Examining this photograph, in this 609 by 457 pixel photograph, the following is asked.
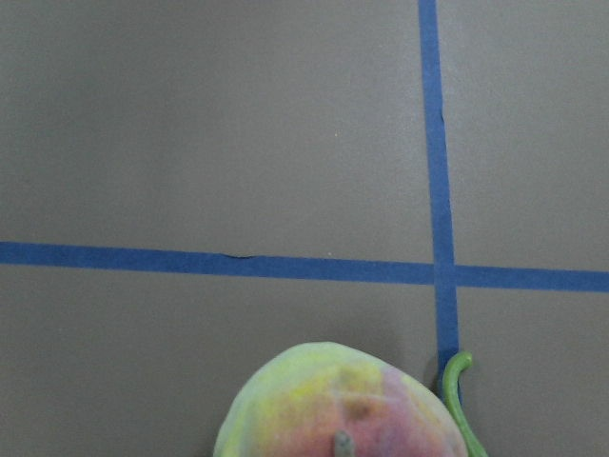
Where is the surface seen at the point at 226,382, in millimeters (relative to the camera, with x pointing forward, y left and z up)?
(188, 33, -66)

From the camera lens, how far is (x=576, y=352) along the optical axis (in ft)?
0.650

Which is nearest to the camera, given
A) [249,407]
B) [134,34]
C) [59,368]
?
[249,407]

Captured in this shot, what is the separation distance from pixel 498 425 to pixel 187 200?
0.171 metres

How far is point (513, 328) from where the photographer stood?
0.655ft

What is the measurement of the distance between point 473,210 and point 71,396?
0.198 metres

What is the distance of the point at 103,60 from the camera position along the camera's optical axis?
0.734ft

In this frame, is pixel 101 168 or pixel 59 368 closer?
pixel 59 368

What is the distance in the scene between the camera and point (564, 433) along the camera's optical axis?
0.189 meters

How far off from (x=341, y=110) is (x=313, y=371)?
13.2 centimetres

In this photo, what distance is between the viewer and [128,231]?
202mm

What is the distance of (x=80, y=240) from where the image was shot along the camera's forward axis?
0.200 meters

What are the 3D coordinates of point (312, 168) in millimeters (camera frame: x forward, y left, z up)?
(215, -4, 29)

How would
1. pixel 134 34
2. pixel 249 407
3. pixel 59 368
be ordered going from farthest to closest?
pixel 134 34 → pixel 59 368 → pixel 249 407

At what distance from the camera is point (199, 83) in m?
0.223

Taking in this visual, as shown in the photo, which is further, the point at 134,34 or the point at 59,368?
the point at 134,34

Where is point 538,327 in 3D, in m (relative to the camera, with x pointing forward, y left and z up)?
(0.200, -0.107, -0.046)

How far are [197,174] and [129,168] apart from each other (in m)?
0.032

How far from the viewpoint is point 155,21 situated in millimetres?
231

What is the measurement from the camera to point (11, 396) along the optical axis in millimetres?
182

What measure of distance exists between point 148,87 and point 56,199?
0.232 ft

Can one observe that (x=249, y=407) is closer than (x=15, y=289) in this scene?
Yes

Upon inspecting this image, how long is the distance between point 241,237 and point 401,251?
0.075m
